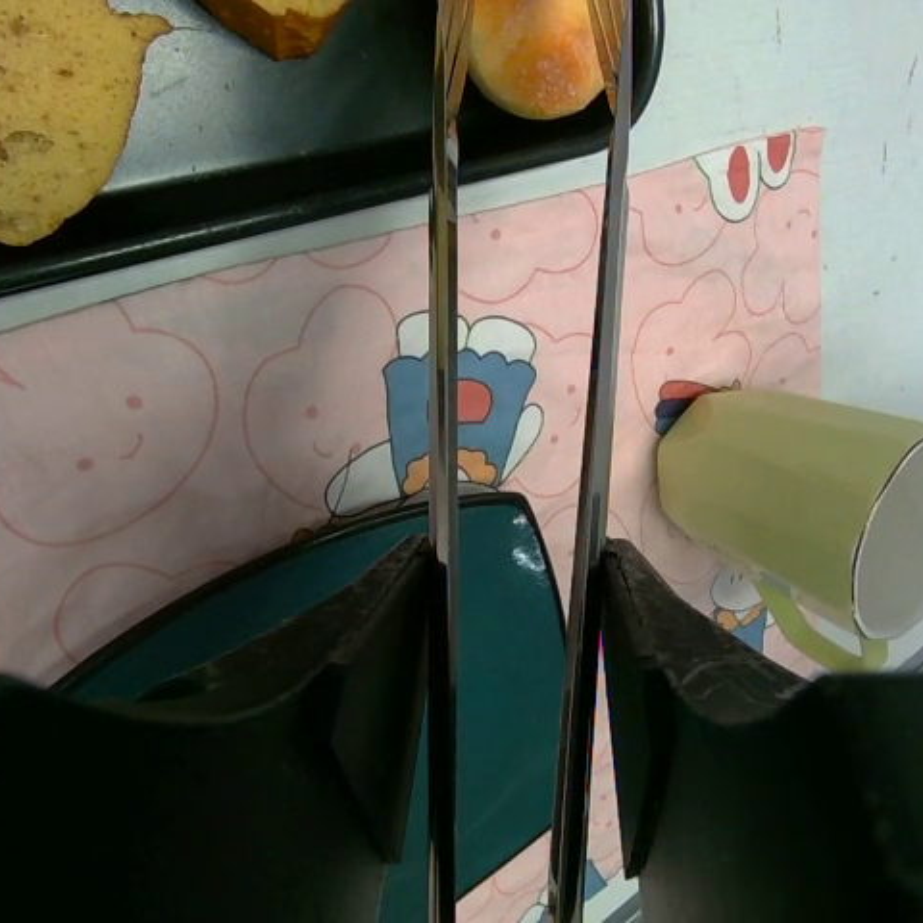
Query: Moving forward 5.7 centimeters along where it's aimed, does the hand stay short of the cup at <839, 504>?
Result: Yes
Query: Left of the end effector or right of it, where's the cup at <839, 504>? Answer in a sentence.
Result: Relative to my fingers, the cup at <839, 504> is on my right.
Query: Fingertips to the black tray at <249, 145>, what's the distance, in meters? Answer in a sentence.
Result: The separation between the fingertips and the black tray at <249, 145> measures 0.145 meters.
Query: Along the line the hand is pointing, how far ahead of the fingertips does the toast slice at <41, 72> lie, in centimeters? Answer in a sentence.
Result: The gripper's remaining advance to be level with the toast slice at <41, 72> is 8.4 centimeters.
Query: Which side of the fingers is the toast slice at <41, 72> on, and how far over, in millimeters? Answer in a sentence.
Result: With respect to the gripper tips, the lateral displacement of the toast slice at <41, 72> is 103 millimeters to the left.
